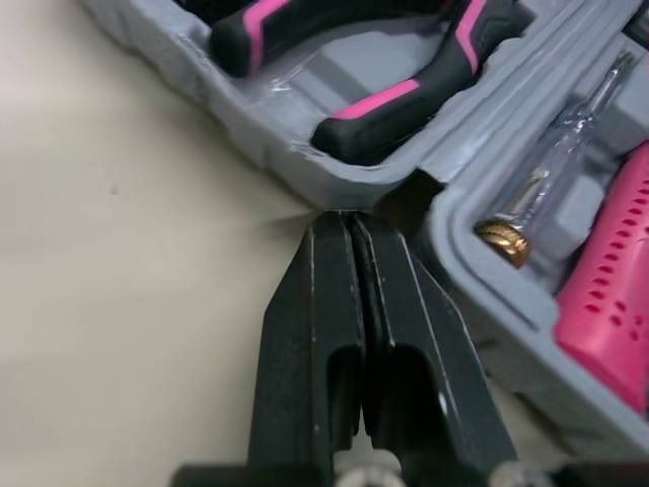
Input: Compute the depth of the surface at (336, 125) in camera coordinates. (in m) Format: JSON
Output: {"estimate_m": 0.091}
Input: Looking at this photo, what's the depth of the surface at (284, 37) (m)? Format: JSON
Output: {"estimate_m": 0.104}
Input: What's the range from the camera to the surface at (230, 224) (m)? Format: JSON
Output: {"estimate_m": 0.097}
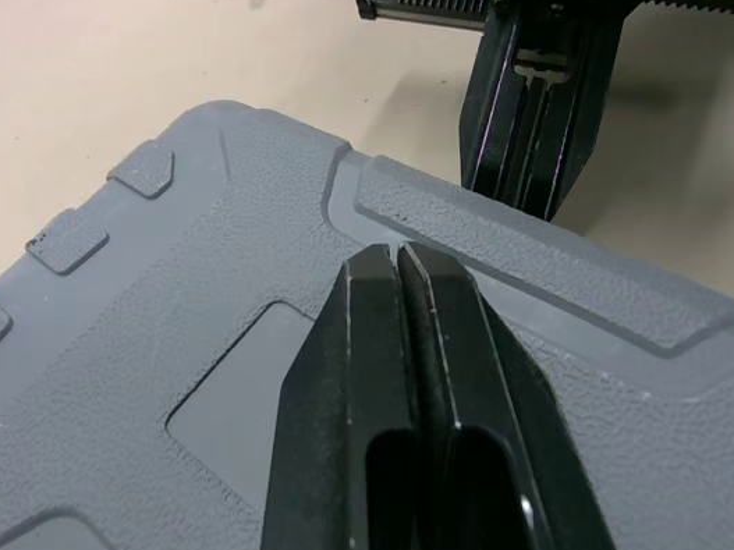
Input: Compute the depth of the surface at (594, 92) in camera coordinates. (in m) Format: JSON
Output: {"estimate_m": 0.140}
Input: Looking at this photo, what's the depth of the surface at (178, 430) (m)? Format: JSON
Output: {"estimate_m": 0.093}
Input: What's the range from the camera to the surface at (109, 286) (m)? Format: JSON
Output: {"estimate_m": 0.113}
